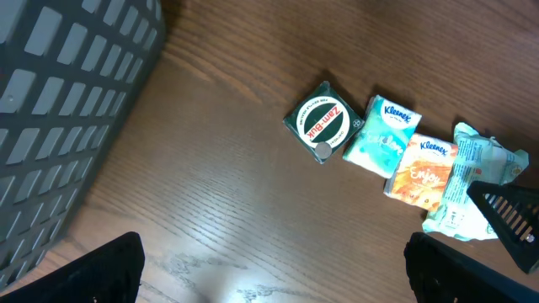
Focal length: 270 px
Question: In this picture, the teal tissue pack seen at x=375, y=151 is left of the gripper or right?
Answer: right

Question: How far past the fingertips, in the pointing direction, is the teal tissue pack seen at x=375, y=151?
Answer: 182 millimetres

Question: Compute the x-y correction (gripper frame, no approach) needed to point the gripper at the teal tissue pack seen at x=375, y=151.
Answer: 107 millimetres right, 51 millimetres down

